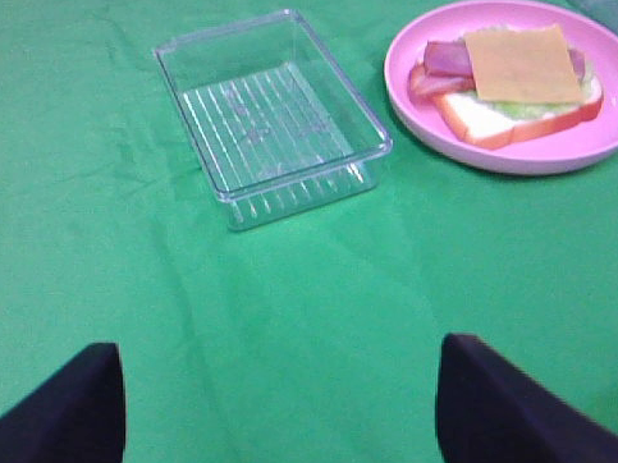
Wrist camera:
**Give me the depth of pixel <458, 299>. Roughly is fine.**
43 centimetres.

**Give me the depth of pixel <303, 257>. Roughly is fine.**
45 centimetres.

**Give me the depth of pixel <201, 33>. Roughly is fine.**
54 centimetres.

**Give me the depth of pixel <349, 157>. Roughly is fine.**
44 centimetres.

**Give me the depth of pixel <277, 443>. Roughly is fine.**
37 centimetres.

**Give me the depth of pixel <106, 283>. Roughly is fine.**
44 centimetres.

